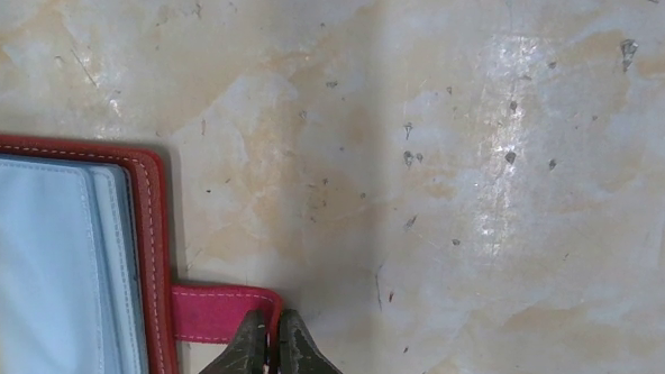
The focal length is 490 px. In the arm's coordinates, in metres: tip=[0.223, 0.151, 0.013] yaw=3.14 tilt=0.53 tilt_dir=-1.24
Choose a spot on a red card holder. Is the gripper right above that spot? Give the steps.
Red card holder: at (194, 313)
Where the gripper would land: (277, 315)
Gap right in the picture ≈ -0.025 m
Gap up in the picture ≈ 0.001 m
Picture right, in the arm's axes = (cos(yaw), sin(yaw)) = (cos(3.14), sin(3.14)) = (-1.000, 0.002)
Picture up, in the arm's axes = (-sin(yaw), cos(yaw)) = (-0.002, -1.000)
Move = gap right * picture right + gap up * picture up = -0.025 * (-1.000, 0.002) + 0.001 * (-0.002, -1.000) = (0.025, -0.001) m
Target = tip + move = (0.223, 0.151) + (0.025, -0.001) = (0.248, 0.150) m
Distance to move = sqrt(0.025^2 + (-0.001)^2) = 0.025 m
Lined up (within 0.02 m)? 0.025 >= 0.02, so no
